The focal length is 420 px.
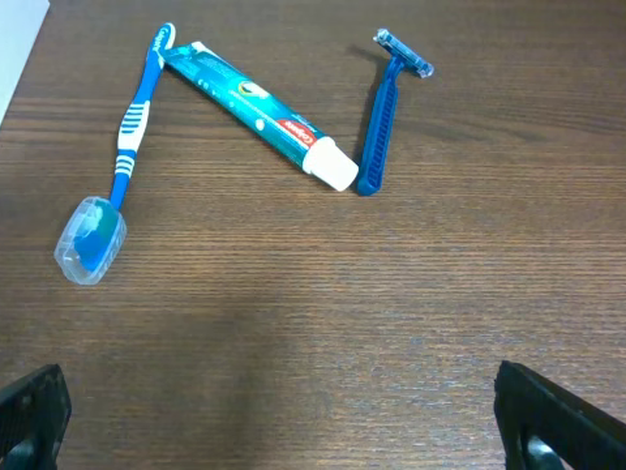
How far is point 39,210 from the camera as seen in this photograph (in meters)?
0.204

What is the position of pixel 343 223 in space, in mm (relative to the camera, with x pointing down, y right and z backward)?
(-6, 15, -222)

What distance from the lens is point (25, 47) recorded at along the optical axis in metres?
0.254

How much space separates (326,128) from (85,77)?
0.157 metres

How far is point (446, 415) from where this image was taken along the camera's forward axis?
18.1cm

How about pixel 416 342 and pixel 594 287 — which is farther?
pixel 594 287

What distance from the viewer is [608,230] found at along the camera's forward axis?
24.0cm

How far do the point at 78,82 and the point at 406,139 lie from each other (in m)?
0.206

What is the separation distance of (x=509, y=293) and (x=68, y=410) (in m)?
0.194

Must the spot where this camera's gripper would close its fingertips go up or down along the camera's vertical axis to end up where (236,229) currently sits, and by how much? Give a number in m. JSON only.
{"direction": "up", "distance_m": 0.037}

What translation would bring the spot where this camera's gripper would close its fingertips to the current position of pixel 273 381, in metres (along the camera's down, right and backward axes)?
(0.028, -0.007, -0.084)

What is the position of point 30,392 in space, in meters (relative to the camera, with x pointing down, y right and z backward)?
(0.030, -0.054, -0.076)

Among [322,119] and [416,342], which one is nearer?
[416,342]

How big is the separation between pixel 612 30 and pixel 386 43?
0.630 feet

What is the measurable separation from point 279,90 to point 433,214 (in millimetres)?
122

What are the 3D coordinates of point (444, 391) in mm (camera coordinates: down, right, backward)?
(66, 55, -186)

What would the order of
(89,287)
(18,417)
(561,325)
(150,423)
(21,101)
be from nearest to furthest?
(18,417) → (150,423) → (89,287) → (561,325) → (21,101)

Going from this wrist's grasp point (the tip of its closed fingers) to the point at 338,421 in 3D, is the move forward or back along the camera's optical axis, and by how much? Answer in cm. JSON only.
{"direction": "forward", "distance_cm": 8.0}

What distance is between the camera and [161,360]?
17.6cm

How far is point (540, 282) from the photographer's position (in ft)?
0.718

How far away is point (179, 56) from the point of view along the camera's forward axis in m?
0.255

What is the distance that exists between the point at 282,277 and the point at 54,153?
14.7cm

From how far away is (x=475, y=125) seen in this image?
26.9 centimetres

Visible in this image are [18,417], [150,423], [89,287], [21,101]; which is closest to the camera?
[18,417]

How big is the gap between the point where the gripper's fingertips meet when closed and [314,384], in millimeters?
91

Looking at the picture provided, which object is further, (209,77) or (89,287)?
(209,77)

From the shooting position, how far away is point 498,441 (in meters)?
0.179
